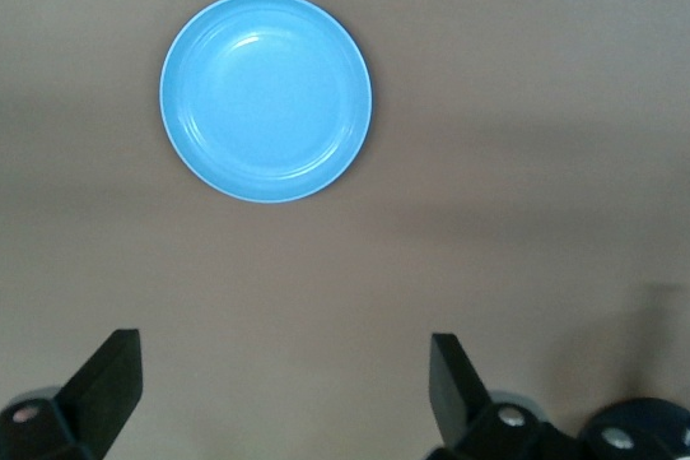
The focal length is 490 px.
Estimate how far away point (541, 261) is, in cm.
52.4
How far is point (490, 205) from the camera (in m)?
0.507
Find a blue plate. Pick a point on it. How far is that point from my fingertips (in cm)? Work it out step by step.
Where the fingertips would meet: pixel (290, 344), depth ≈ 16.4 cm
Blue plate: pixel (266, 83), depth ≈ 47.3 cm
Ahead = object depth − fingertip depth = 47.3 − 16.4 = 30.9 cm
Right of the fingertips ≈ -4.3 cm
Down from the fingertips ≈ -13.8 cm
Straight-line distance = √(ahead² + right² + down²) = √(30.9² + (-4.3)² + (-13.8)²) = 34.1 cm
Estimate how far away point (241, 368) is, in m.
0.576
